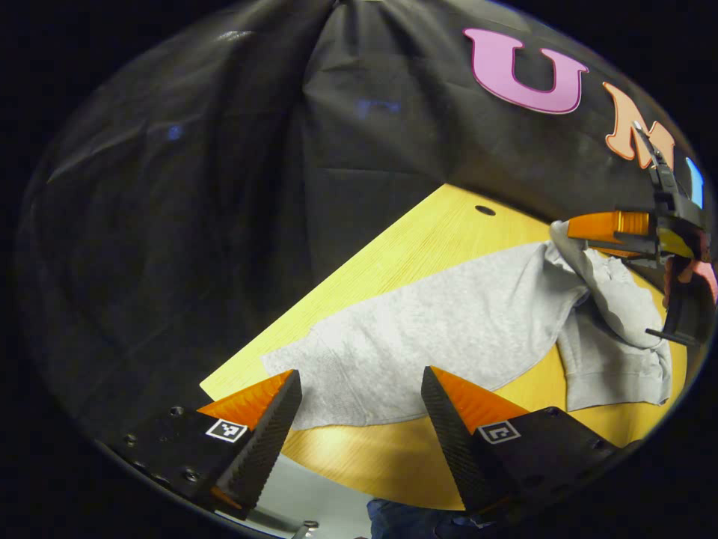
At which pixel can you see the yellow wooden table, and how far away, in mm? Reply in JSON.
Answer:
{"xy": [410, 247], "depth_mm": 341}

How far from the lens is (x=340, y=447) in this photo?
12.6 centimetres

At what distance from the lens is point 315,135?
51.5 centimetres

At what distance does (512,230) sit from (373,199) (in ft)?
1.242

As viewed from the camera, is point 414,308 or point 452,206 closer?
point 414,308

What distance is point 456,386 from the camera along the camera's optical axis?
0.369ft

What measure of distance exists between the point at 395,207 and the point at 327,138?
290mm

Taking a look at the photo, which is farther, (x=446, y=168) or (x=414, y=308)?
(x=446, y=168)

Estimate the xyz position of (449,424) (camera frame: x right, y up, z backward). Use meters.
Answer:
(0.042, -0.082, -0.084)

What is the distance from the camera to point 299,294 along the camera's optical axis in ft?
2.516

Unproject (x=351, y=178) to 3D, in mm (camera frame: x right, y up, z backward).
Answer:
(-20, 277, -601)

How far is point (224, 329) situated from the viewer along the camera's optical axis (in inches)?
20.19

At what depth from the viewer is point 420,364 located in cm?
18.4

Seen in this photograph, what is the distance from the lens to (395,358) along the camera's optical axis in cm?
18.6

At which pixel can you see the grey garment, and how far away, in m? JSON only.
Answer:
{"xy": [485, 329], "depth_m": 0.218}

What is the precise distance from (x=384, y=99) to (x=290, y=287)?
2.174ft

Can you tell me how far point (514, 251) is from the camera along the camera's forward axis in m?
0.336

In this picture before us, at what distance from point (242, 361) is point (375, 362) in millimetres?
115
